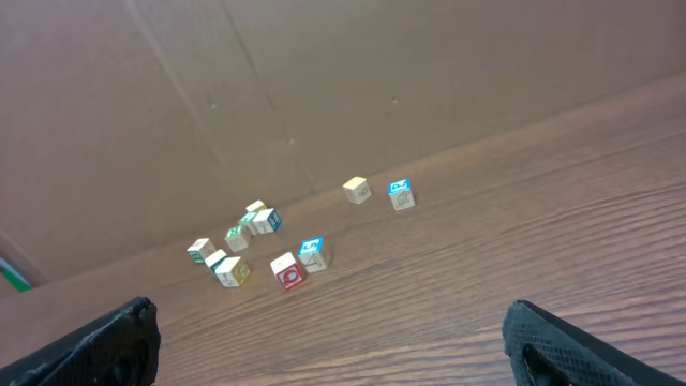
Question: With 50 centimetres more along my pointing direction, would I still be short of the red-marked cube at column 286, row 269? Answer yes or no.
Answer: No.

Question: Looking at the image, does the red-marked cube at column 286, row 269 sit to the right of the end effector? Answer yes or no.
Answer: No.

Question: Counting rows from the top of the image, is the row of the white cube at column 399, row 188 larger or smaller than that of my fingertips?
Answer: Smaller.

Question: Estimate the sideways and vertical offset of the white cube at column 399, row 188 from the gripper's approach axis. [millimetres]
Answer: Right 79 millimetres, down 124 millimetres.

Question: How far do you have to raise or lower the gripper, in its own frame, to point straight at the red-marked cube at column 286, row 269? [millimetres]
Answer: Down 191 millimetres.

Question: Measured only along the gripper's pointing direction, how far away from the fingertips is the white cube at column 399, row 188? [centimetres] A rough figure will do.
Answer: Approx. 37 centimetres.

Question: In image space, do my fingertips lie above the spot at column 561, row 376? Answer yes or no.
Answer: Yes.

